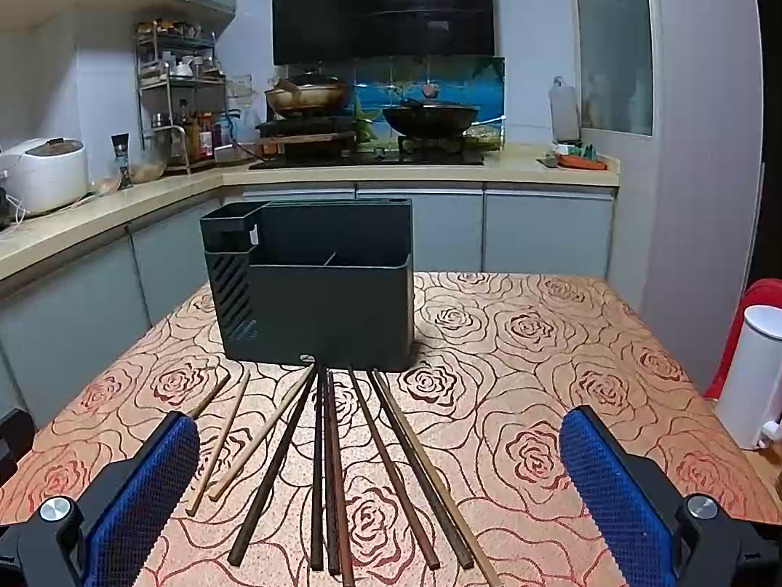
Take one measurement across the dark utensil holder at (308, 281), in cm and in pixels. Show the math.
Real span ≈ 16.5 cm
Edge pixels: (306, 201), (309, 361)
Span in the image = √((309 - 306)² + (361 - 201)²) = 160 px
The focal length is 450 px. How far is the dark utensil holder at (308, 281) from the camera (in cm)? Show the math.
Distance = focal length · real span / span in the image = 450 · 16.5 / 160 = 46.4 cm
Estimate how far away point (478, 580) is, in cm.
22.3
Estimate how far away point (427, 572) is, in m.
0.232
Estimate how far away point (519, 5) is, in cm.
142.0
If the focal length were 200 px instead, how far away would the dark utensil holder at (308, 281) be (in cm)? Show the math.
Distance = focal length · real span / span in the image = 200 · 16.5 / 160 = 20.6 cm
